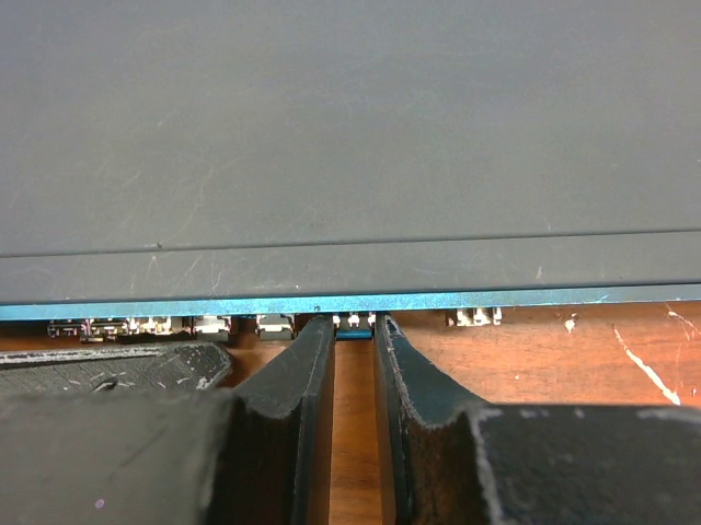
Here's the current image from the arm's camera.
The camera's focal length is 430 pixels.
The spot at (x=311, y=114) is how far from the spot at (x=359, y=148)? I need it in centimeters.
2.0 centimeters.
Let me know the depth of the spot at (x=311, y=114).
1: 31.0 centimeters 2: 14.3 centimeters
2
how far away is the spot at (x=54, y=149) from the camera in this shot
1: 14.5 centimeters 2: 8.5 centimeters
1
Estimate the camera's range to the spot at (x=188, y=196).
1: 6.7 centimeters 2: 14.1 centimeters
2
